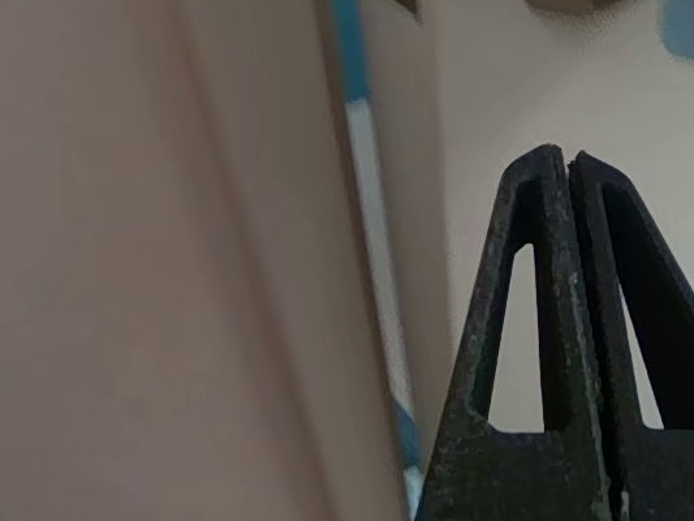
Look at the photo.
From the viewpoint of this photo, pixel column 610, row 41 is 27.6 cm away.
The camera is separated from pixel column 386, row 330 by 34.0 cm.
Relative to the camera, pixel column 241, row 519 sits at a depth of 39.0 cm.
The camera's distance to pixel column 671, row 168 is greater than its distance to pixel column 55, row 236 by 9.1 cm.
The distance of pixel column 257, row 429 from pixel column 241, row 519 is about 5.5 cm.
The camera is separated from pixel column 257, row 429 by 36.0 cm.
